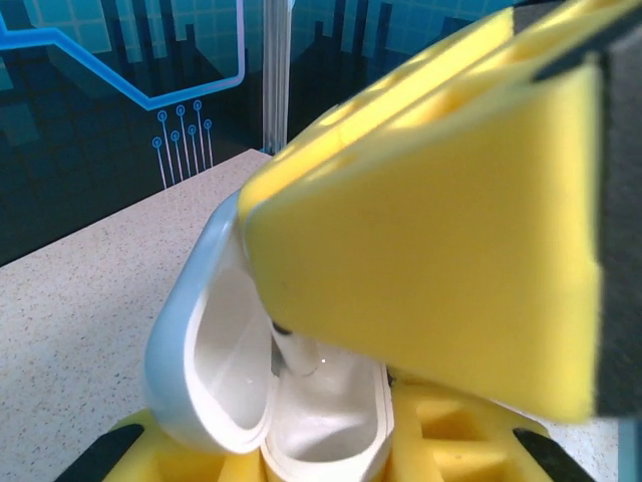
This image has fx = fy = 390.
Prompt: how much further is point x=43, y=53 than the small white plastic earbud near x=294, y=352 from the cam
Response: Close to 39.0 centimetres.

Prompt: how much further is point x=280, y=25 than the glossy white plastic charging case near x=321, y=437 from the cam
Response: Close to 66.0 centimetres.

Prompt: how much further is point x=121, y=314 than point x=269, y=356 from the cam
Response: Close to 38.9 centimetres.

